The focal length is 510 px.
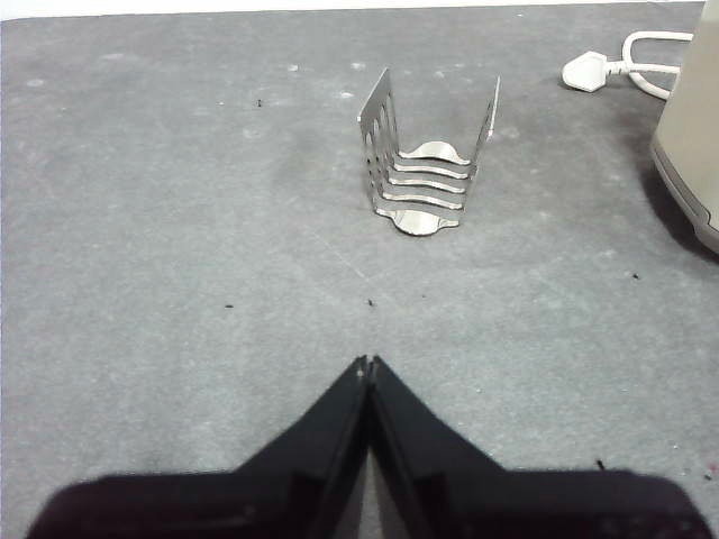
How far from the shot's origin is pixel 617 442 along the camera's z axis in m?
0.204

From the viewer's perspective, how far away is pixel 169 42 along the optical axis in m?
0.550

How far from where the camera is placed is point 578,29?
1.946ft

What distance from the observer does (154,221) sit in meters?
0.310

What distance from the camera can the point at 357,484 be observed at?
0.107 meters

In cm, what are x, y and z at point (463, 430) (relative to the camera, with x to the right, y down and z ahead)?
(3.9, 6.5, 20.7)

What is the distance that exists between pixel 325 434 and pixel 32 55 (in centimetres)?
60.0

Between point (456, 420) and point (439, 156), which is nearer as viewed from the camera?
point (456, 420)

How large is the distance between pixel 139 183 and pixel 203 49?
25.7 cm

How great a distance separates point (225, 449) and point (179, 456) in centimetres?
1.7

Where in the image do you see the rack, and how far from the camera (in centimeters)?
(426,157), 37.0 centimeters

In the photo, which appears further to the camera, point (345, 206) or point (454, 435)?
point (345, 206)

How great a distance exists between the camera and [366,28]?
23.27 inches

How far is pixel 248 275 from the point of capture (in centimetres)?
27.5

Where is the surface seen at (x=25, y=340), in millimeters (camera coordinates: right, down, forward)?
(-161, 33, 241)

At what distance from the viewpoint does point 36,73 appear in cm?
48.5

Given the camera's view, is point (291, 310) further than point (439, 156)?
No

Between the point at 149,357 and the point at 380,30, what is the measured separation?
0.484 m
